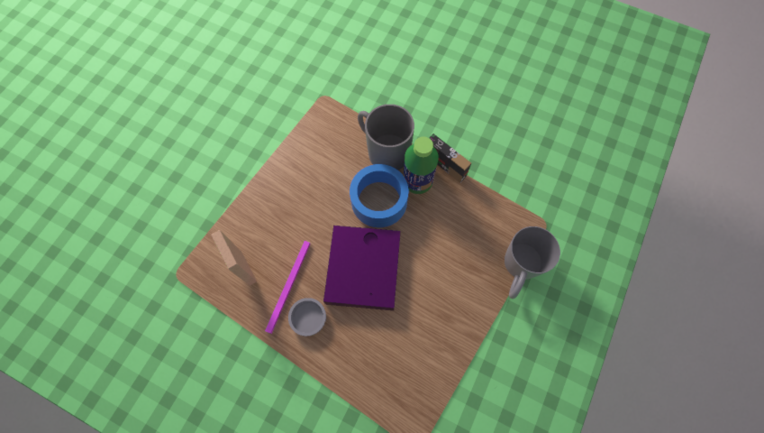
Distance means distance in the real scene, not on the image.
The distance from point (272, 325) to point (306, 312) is 6 centimetres.
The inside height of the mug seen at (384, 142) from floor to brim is 9 centimetres.
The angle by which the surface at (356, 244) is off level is 0°.
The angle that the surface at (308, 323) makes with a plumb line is 90°.
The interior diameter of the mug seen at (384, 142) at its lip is 8 centimetres.
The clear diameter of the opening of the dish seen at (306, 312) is 5 centimetres.
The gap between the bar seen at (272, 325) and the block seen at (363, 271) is 4 centimetres.
